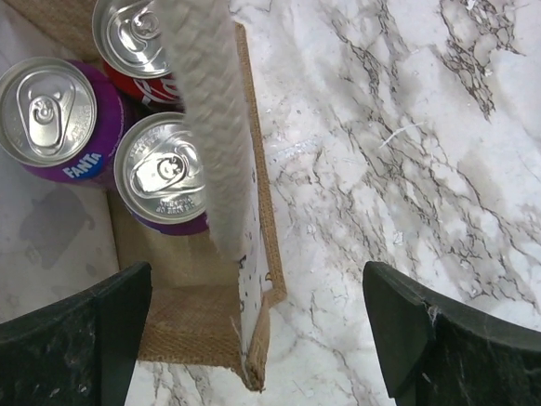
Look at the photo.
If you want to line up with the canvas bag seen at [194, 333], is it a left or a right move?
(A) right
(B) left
B
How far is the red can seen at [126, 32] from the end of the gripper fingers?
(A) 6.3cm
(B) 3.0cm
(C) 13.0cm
C
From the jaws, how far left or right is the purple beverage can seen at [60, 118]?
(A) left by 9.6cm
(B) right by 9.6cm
A
